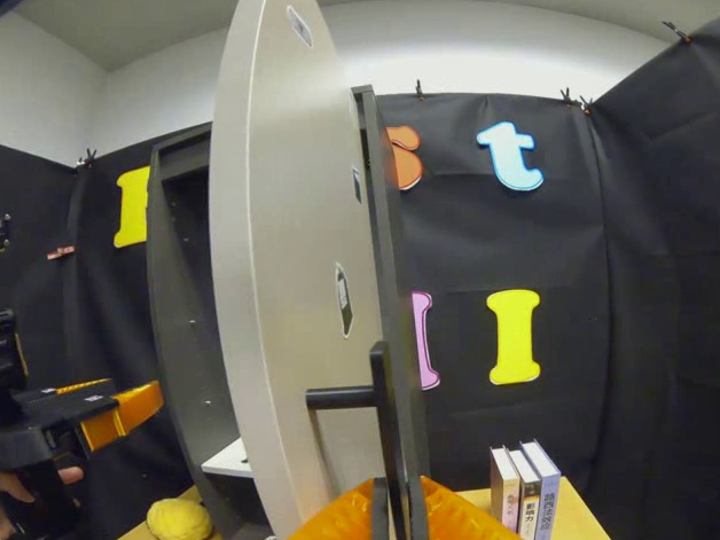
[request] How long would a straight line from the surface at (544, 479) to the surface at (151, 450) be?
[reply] 1.130 m.
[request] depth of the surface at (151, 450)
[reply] 0.927 m.
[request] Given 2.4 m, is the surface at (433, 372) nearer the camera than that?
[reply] Yes.
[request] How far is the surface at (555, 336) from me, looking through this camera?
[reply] 0.915 m.
